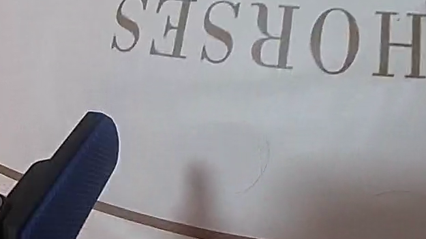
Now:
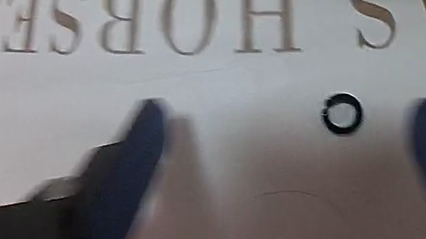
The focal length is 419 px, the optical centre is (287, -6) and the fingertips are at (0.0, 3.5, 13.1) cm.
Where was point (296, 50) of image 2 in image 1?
[422, 77]
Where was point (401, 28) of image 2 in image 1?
out of view
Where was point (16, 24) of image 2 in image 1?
[164, 31]
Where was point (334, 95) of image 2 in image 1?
out of view
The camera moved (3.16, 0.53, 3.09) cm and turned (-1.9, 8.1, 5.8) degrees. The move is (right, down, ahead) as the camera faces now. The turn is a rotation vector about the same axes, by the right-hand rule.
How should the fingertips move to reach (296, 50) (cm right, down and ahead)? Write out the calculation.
In image 1: (422, 77)
Lens distortion: too large to triangulate
Estimated depth ≈ 14.1 cm
Right of the camera = (x − centre x) × depth ÷ focal length = (296 − 287) × 14.1 ÷ 419 = 0.3 cm
Down from the camera = (y − centre y) × depth ÷ focal length = (50 − (-6)) × 14.1 ÷ 419 = 1.9 cm
Offset = (right, down, depth) − fingertips = (0.3, 1.9, 14.1) − (0.0, 3.5, 13.1) = (0.3, -1.6, 1.0) cm
If I closed now, would that point be between the fingertips? maybe
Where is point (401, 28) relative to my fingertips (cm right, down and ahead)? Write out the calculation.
In image 1: out of view, so can't triangulate
Estimated depth ≈ 14.2 cm
Right of the camera = (x − centre x) × depth ÷ focal length = (401 − 287) × 14.2 ÷ 419 = 3.9 cm
Down from the camera = (y − centre y) × depth ÷ focal length = (28 − (-6)) × 14.2 ÷ 419 = 1.2 cm
Offset = (right, down, depth) − fingertips = (3.9, 1.2, 14.2) − (0.0, 3.5, 13.1) = (3.9, -2.3, 1.1) cm
If I closed now, would that point be between the fingertips? no
